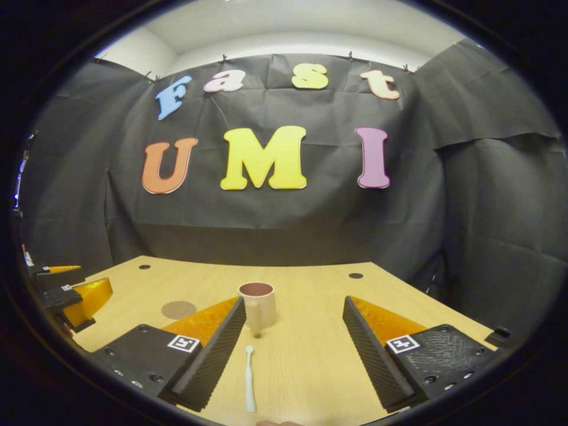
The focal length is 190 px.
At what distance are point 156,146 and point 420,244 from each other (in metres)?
1.398

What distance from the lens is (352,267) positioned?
0.682m

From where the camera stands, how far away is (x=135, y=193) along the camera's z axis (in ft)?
2.360

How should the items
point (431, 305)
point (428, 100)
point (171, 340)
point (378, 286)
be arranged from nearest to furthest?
point (171, 340)
point (431, 305)
point (378, 286)
point (428, 100)

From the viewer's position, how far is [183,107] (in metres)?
0.751

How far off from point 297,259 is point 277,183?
360mm

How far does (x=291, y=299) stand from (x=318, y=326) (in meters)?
0.142

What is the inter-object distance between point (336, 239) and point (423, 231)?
1.415ft

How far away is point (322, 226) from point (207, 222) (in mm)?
470

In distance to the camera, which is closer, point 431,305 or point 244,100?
point 431,305

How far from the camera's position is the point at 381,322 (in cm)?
8.8

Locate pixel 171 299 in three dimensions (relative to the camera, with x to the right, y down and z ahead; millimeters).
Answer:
(-321, 271, 409)

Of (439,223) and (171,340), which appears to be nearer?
(171,340)

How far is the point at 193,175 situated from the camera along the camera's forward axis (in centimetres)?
74.5

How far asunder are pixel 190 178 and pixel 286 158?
0.423 metres

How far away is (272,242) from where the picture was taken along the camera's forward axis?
0.742 metres

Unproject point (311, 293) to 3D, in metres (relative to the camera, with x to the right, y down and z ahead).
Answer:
(0.078, 0.268, 0.502)

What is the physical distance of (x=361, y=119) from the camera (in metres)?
0.731

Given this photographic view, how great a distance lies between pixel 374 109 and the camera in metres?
0.725

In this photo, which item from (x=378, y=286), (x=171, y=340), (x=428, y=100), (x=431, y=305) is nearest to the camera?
(x=171, y=340)

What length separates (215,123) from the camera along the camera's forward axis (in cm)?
75.7

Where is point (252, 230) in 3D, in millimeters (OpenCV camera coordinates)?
(-123, 78, 736)
